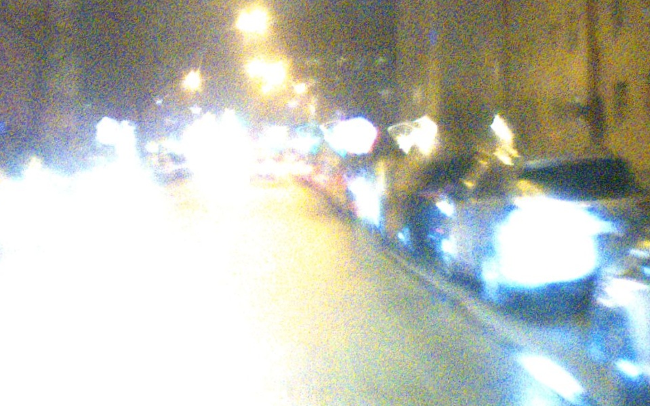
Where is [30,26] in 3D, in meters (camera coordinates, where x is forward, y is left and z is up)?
(45.13, 12.29, 7.01)

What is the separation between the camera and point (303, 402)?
7.03m

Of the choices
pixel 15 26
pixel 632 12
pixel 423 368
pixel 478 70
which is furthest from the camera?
pixel 478 70

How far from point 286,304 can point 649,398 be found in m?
5.38

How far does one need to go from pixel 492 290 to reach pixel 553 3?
34.7 m

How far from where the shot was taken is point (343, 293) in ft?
42.4

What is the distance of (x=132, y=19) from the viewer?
47998 millimetres

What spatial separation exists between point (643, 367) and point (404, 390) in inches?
64.6

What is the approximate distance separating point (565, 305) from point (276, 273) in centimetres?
503

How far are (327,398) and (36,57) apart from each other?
44865mm

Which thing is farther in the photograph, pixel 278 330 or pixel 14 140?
pixel 14 140

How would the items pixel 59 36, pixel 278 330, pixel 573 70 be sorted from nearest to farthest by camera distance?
pixel 278 330
pixel 573 70
pixel 59 36

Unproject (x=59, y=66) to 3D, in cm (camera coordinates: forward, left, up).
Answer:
(4987, 1222, 599)

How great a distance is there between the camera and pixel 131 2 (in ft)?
166

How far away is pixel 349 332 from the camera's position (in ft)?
32.7

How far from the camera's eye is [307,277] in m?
14.6

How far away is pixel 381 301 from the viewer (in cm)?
1240

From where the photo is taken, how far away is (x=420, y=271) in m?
15.4

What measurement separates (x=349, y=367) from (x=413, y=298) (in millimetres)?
4487

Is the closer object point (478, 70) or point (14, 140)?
point (14, 140)

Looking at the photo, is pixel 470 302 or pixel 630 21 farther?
pixel 630 21

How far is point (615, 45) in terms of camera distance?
113 feet

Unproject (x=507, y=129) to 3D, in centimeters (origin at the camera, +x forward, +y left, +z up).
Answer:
(4172, -692, 266)
